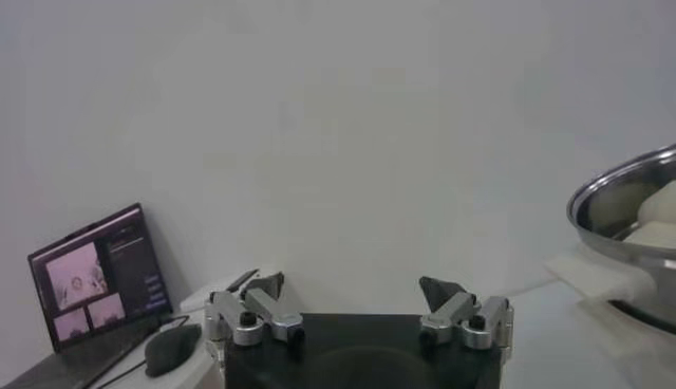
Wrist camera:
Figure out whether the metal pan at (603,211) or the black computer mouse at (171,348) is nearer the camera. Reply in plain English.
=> It looks like the metal pan is nearer.
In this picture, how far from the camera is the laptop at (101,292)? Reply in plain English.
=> 78.2 centimetres, roughly.
